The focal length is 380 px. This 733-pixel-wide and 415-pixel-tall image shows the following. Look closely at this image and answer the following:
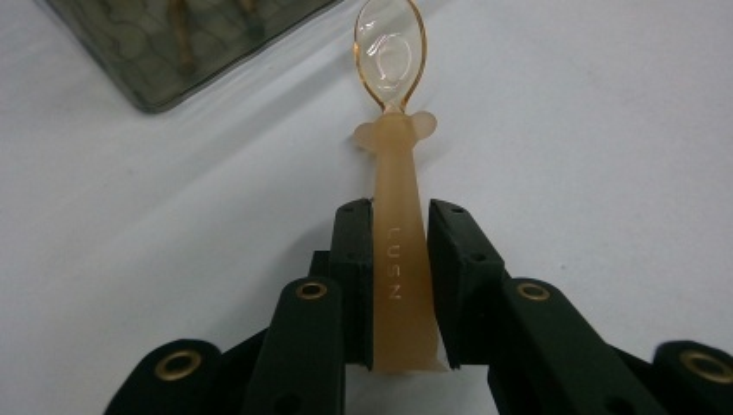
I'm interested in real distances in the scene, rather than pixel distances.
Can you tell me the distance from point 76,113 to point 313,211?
0.098 meters

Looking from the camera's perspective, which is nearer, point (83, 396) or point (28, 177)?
point (83, 396)

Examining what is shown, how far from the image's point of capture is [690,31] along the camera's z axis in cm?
15.9

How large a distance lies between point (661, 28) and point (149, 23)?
0.213 meters

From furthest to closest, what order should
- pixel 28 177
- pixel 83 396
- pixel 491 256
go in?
pixel 28 177, pixel 83 396, pixel 491 256

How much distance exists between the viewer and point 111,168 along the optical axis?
0.130 meters

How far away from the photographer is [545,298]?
68mm

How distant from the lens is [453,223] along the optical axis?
0.086m

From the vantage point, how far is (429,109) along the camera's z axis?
14.0cm

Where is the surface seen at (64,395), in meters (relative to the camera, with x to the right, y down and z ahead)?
(-0.083, 0.052, 0.103)

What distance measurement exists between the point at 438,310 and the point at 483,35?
12.5 centimetres

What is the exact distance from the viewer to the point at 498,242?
12.2cm

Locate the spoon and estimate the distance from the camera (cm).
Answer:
(395, 199), 9.4 cm

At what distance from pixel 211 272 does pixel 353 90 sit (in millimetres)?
82

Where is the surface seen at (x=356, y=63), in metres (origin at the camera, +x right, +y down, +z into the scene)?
(-0.004, -0.053, 0.139)

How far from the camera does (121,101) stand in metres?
0.140

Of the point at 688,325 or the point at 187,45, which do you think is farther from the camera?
the point at 187,45

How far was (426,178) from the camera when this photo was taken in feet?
0.427
